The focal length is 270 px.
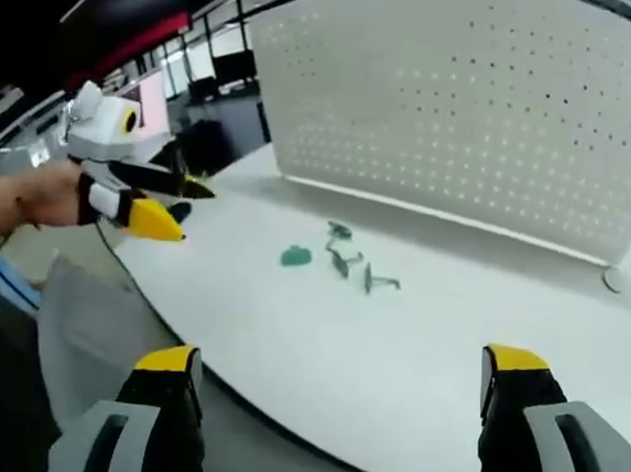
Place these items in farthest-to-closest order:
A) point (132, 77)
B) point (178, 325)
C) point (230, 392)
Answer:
1. point (132, 77)
2. point (178, 325)
3. point (230, 392)

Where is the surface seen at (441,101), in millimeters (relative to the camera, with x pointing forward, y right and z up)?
(305, 167, 183)

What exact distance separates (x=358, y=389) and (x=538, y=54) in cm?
43.1

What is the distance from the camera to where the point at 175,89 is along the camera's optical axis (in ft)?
14.66

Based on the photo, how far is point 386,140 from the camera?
39.9 centimetres

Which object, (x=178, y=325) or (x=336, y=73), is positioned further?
(x=336, y=73)

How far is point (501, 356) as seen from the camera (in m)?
0.08

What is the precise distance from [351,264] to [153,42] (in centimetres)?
77.6

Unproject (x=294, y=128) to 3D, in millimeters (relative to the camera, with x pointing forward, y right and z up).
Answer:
(497, -44, 209)

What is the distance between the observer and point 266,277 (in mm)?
382

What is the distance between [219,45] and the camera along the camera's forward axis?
3956 mm

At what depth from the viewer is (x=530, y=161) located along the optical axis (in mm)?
269

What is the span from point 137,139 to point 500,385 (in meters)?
1.07

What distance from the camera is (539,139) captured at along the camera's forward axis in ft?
0.80

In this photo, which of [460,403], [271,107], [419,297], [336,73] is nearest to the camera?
[460,403]

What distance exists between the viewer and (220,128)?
2.49m

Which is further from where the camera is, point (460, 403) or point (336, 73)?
point (336, 73)

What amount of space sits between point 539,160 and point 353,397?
37.0cm

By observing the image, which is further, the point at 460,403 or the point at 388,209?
the point at 388,209

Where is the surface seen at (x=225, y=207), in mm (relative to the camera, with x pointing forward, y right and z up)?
(557, -194, 60)

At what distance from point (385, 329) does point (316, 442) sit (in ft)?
0.48

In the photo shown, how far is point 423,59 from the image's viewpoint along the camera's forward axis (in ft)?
0.92

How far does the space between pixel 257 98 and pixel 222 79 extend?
88.4cm
